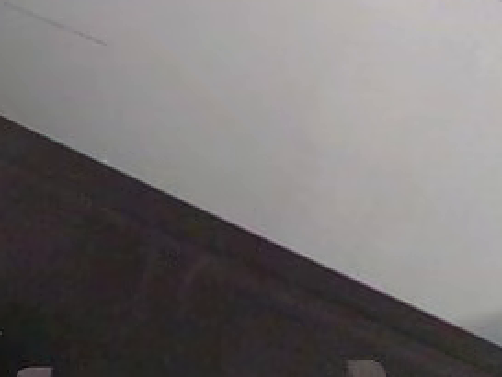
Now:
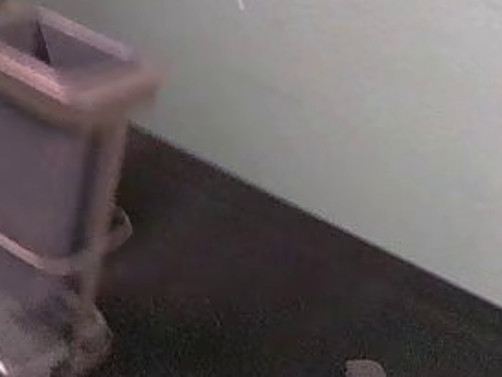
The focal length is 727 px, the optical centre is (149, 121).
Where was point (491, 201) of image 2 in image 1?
[308, 151]
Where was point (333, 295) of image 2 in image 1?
[156, 277]
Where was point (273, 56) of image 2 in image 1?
out of view
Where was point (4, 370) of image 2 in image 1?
out of view
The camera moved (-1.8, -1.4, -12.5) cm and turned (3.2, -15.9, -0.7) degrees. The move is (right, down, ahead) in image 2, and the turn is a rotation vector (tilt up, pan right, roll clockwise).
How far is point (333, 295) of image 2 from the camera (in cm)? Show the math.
In image 1: (156, 277)
Lens distortion: small
With the camera's turn undone = (156, 277) rotated by (-3.2, 15.9, 0.7) degrees = (363, 329)
Shift in y = 329 - 295 = 34 px
Pixels from centre = 329 - 121 = 208 px
Depth = (focal length × move down - pixels from centre × move ahead) / shift = (727 × (-1.4) - 208 × (-12.5)) / 34 = (-1017.8 - (-2600)) / 34 = 1582.2 / 34 = 46.5 cm
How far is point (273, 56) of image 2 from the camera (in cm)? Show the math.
In image 1: out of view, so can't triangulate
Estimated depth ≈ 85.0 cm
